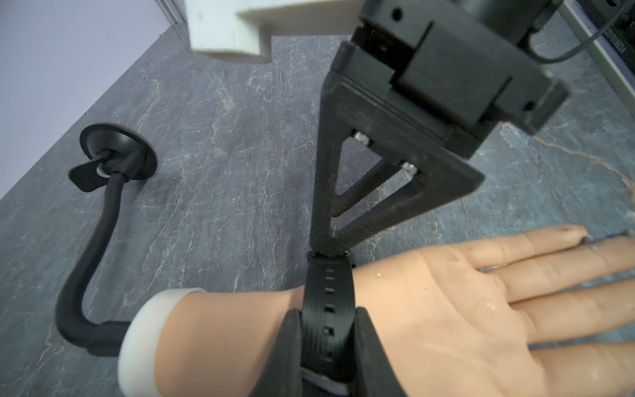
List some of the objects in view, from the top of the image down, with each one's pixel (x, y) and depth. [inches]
1. black suction cup mount: [111, 148]; 8.4 in
2. mannequin hand: [462, 319]; 4.0 in

